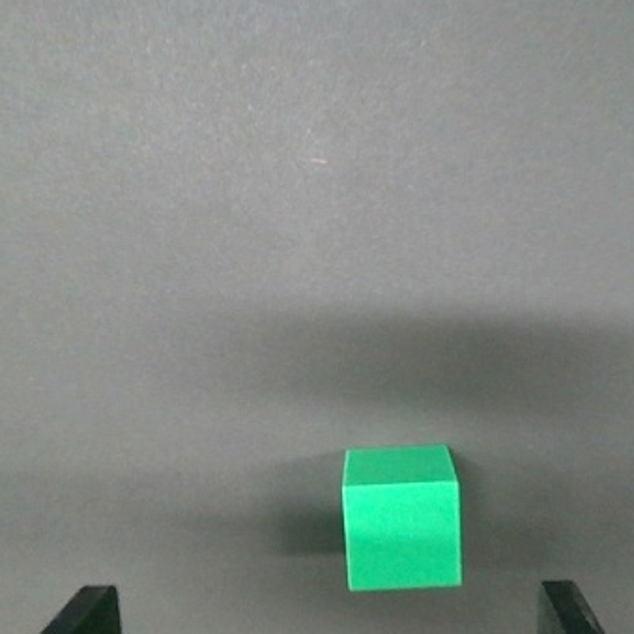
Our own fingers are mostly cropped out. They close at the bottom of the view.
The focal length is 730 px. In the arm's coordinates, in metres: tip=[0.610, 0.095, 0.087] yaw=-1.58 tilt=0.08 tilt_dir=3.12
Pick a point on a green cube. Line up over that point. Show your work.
Green cube: at (403, 489)
Going straight down, the gripper lands at: (343, 534)
Offset right in the picture: about 0.018 m
Offset up in the picture: about 0.014 m
Picture right, in the arm's axes = (cos(yaw), sin(yaw)) = (cos(-1.58), sin(-1.58)) = (-0.009, -1.000)
Picture up, in the arm's axes = (-sin(yaw), cos(yaw)) = (1.000, -0.009)
Move = offset right * picture right + offset up * picture up = 0.018 * (-0.009, -1.000) + 0.014 * (1.000, -0.009) = (0.014, -0.018) m
New position = tip + move = (0.610, 0.095) + (0.014, -0.018) = (0.624, 0.077) m
Length of the move = sqrt(0.014^2 + (-0.018)^2) = 0.023 m
Lined up before the move (within 0.02 m)? 0.023 >= 0.02, so no
